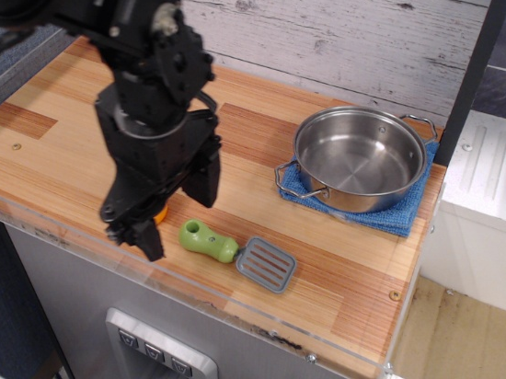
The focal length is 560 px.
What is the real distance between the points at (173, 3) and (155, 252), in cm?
17.3
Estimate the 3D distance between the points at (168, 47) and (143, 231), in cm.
12.3
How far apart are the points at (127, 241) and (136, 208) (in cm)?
4.6
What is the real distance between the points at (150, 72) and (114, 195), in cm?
8.6
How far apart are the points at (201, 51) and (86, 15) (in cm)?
8.6
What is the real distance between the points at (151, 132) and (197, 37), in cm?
5.6
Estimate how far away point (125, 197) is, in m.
0.327
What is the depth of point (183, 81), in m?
0.282
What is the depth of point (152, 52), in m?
0.250
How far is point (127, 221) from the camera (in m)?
0.332
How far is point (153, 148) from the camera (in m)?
0.308
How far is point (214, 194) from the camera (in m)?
0.393
